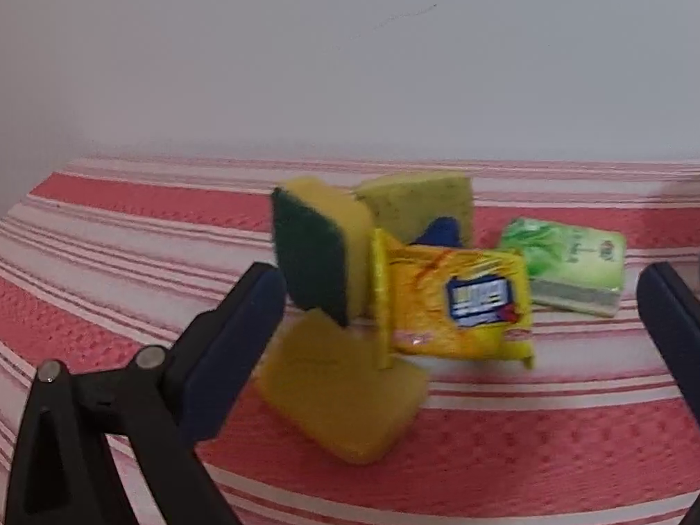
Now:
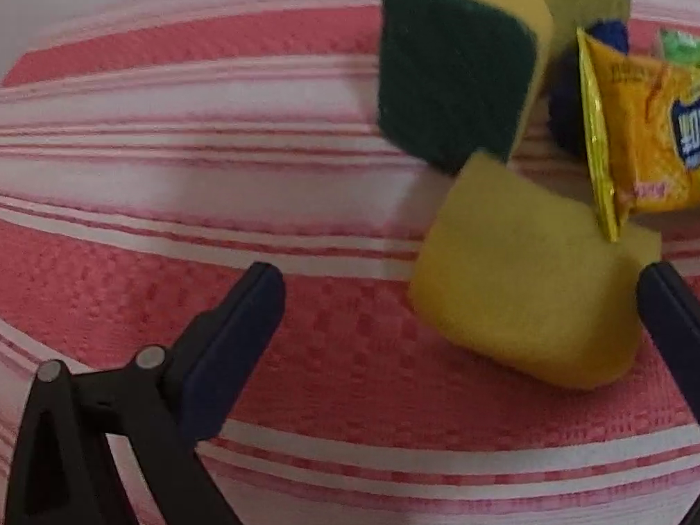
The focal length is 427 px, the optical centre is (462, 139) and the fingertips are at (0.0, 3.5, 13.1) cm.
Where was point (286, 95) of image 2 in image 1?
[233, 257]
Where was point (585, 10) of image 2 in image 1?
[430, 209]
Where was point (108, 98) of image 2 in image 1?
[114, 231]
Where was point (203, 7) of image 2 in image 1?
[194, 180]
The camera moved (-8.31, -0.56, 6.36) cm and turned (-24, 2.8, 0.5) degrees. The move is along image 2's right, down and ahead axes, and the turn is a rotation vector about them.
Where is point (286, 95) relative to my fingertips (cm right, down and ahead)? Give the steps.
Match in image 1: (233, 257)
Lens distortion: too large to triangulate
Depth ≈ 18.9 cm
Right of the camera ≈ -8.3 cm
Down from the camera ≈ -2.1 cm
Offset = (right, down, depth) − fingertips = (-8.3, -2.1, 18.9) − (0.0, 3.5, 13.1) = (-8.3, -5.6, 5.8) cm
Between the fingers? no
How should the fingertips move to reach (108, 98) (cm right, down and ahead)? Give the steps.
Match in image 1: (114, 231)
Lens distortion: too large to triangulate
Depth ≈ 18.7 cm
Right of the camera ≈ -20.9 cm
Down from the camera ≈ -2.4 cm
Offset = (right, down, depth) − fingertips = (-20.9, -2.4, 18.7) − (0.0, 3.5, 13.1) = (-20.9, -5.9, 5.6) cm
Between the fingers? no
